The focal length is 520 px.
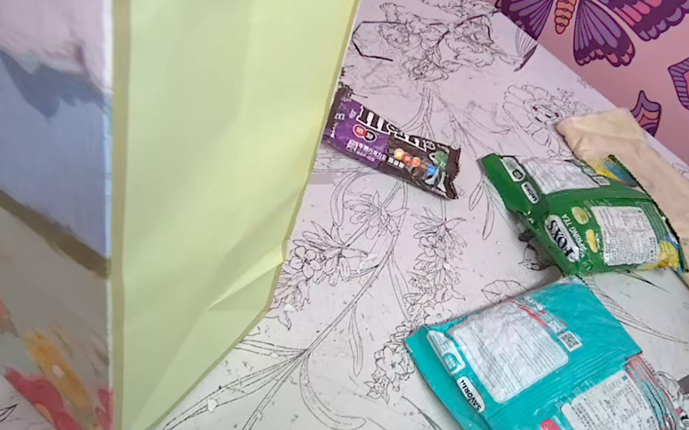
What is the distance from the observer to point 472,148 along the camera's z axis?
0.485m

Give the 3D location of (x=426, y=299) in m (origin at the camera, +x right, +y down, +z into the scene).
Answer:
(0.058, 0.055, 0.359)

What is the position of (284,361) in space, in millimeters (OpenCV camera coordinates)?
(-33, 78, 307)

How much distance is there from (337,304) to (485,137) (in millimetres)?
251

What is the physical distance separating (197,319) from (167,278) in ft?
0.164

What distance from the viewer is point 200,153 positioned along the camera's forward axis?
154mm

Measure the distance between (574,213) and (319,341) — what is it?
230 millimetres

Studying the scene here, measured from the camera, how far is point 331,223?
1.248 ft

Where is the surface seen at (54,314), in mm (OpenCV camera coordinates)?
(-96, 31, 188)

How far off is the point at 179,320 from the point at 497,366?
19.1 cm

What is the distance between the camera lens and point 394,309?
13.72 inches

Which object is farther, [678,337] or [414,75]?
[414,75]

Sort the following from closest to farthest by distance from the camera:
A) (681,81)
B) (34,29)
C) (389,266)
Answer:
(34,29) → (389,266) → (681,81)

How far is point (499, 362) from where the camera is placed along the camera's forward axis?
0.311m

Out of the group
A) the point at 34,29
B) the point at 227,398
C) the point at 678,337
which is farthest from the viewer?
the point at 678,337

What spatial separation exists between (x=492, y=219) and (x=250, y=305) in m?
0.234

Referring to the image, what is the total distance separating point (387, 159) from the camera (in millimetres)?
416

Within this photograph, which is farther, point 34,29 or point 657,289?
point 657,289

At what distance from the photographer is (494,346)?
31.7 centimetres

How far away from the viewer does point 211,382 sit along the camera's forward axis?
0.950 ft

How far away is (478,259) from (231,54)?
0.982 feet

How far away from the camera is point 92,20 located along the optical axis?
10.1cm
